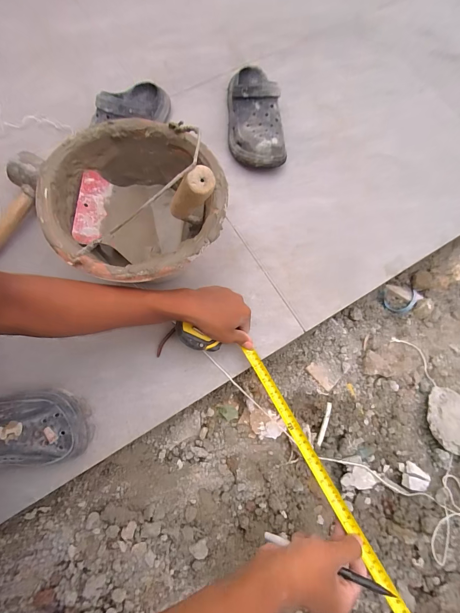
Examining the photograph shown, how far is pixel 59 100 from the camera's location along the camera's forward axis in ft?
2.165

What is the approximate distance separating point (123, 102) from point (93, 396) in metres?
0.513

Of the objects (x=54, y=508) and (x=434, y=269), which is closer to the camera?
(x=54, y=508)

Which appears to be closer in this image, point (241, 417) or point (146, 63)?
point (241, 417)

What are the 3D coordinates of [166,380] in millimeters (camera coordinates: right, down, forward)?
(-103, 120, 487)

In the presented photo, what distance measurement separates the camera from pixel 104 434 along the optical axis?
0.462 m

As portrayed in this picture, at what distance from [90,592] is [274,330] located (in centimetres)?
48.4

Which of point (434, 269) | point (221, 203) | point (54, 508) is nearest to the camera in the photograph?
point (221, 203)

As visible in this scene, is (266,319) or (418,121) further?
(418,121)

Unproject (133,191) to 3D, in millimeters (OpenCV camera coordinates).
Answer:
(-157, -189, 491)

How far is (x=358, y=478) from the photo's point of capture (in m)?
0.494

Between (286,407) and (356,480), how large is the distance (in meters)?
0.193

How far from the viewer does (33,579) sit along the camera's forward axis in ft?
1.487

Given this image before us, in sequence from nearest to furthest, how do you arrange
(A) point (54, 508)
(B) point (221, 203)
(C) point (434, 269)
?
(B) point (221, 203)
(A) point (54, 508)
(C) point (434, 269)

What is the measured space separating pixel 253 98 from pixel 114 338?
50.1cm

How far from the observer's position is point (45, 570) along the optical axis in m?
0.460

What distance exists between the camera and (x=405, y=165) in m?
0.616

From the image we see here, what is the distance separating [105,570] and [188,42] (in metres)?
1.036

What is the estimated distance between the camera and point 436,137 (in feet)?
2.131

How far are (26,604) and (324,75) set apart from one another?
3.656ft

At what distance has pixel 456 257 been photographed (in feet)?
1.995

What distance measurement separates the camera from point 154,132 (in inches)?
17.19

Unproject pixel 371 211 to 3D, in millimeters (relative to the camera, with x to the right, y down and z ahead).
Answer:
(278, -186, 589)
